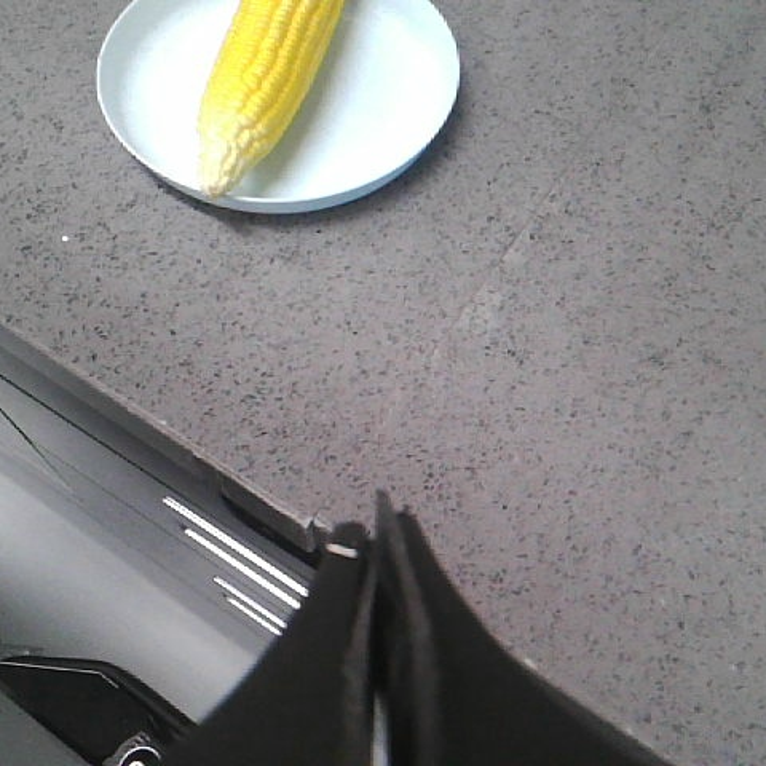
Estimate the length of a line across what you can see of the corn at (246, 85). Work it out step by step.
Physical size ≈ 4.3 cm
Edge pixels: (212, 71), (299, 107)
Size in the image = √((299 - 212)² + (107 - 71)²) = 94 px
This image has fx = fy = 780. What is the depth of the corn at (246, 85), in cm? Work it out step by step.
Depth = focal length × physical size / size in the image = 780 × 4.3 / 94 = 35.7 cm
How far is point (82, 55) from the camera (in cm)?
43.4
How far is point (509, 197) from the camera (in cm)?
39.1
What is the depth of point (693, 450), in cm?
32.6
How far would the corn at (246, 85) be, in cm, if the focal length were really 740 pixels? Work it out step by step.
Depth = focal length × physical size / size in the image = 740 × 4.3 / 94 = 33.9 cm
